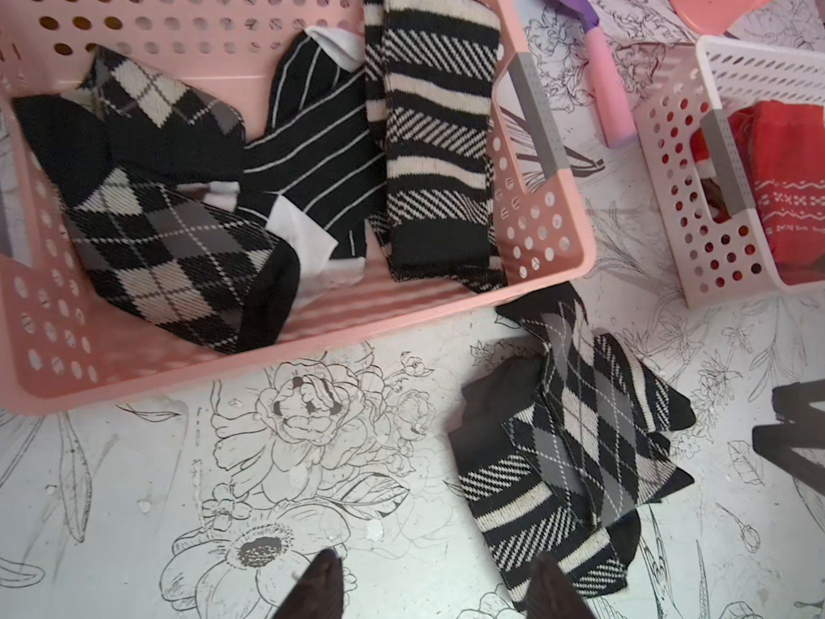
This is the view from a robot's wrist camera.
For a grab at the centre of this view, which way would the grab be too far relative to the argyle sock located at x=606, y=402, left or right? Answer: Left.
Would the argyle sock located at x=606, y=402 be cut away before the middle if you cropped the photo bit by bit from its right side? Answer: Yes.
